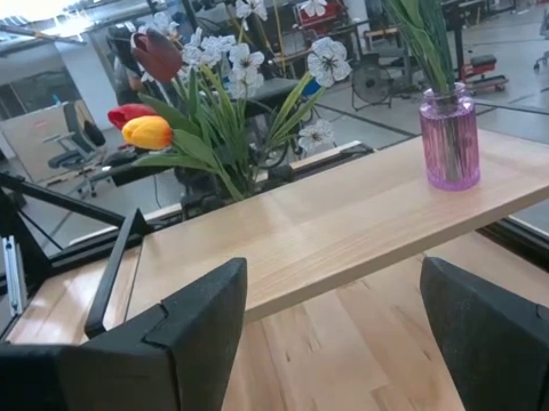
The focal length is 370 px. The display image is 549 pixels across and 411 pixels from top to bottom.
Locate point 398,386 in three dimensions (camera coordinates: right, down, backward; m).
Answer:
(0.112, 0.163, -0.323)

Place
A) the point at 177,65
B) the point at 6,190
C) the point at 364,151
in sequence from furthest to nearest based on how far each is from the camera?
the point at 364,151 > the point at 6,190 > the point at 177,65

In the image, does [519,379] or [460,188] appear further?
[460,188]

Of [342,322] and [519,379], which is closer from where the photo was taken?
[519,379]

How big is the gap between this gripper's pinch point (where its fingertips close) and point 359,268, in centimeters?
16.0

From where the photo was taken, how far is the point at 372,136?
3.615 meters

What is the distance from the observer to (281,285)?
0.864 ft

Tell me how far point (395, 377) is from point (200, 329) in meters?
0.320

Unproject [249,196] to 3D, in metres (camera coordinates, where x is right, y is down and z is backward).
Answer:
(-0.029, -0.010, -0.461)

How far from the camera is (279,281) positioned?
10.56 inches

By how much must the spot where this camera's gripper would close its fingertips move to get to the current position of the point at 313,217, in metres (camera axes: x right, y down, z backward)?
(0.019, -0.008, -0.235)

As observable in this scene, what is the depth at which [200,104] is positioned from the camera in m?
0.408

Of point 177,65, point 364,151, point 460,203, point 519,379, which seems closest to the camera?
point 519,379

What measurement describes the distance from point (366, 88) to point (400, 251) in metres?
4.800

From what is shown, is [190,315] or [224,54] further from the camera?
[224,54]

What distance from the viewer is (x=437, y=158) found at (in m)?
0.310

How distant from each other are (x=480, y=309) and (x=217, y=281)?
0.189ft

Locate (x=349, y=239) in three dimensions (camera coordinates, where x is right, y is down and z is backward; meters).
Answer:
(0.060, 0.027, -0.291)

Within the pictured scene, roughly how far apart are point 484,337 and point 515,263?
0.412 meters

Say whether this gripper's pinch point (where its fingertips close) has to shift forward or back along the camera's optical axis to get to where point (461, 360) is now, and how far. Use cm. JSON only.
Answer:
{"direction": "back", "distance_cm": 2.6}

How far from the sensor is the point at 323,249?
0.952 feet

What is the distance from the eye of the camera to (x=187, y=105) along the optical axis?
403 millimetres

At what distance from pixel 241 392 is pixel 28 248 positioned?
1.921ft

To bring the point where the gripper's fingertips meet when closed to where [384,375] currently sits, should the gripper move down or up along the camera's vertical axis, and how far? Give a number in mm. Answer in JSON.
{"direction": "down", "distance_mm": 140}

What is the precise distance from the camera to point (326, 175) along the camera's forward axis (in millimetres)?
427

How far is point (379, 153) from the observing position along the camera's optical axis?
436mm

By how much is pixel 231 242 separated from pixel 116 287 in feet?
0.337
